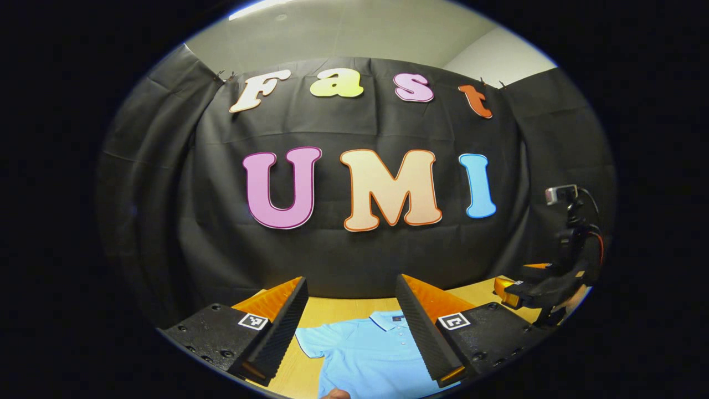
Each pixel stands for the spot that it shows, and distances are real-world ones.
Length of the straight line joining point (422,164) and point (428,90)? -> approx. 44.1 cm
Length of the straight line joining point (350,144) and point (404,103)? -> approx. 31.9 cm
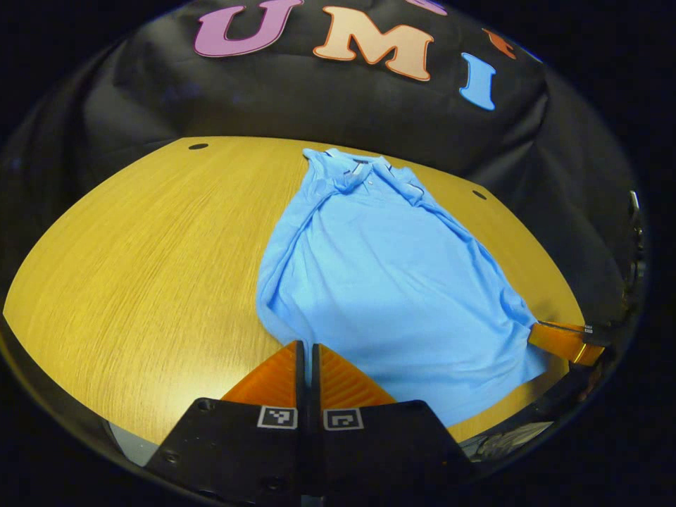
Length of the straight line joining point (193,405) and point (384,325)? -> approx. 15.8 cm
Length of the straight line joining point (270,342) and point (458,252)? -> approx. 27.2 cm
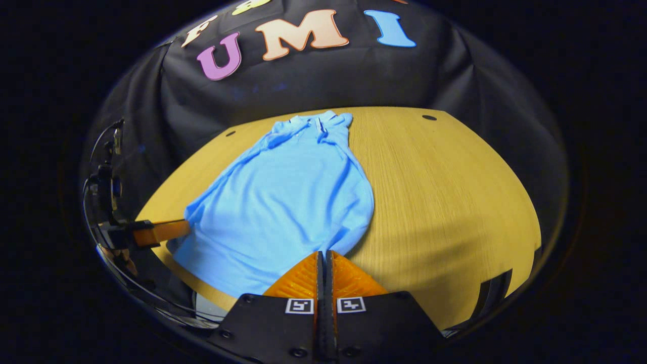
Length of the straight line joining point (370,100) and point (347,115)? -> approx. 20.5 cm
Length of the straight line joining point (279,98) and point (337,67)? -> approx. 29.5 cm
